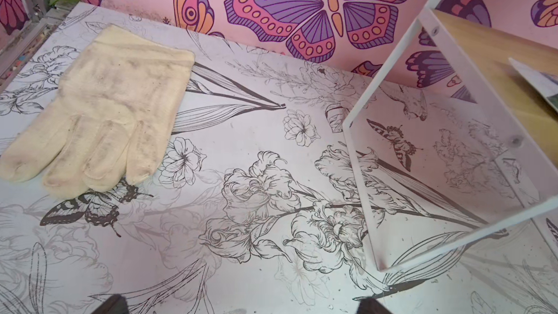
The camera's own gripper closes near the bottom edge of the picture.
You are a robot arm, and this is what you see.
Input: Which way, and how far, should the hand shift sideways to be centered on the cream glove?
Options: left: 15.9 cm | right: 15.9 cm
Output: left: 15.9 cm
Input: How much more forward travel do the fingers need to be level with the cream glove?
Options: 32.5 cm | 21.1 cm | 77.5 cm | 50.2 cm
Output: 21.1 cm
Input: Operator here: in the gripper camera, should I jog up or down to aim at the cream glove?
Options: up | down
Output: up
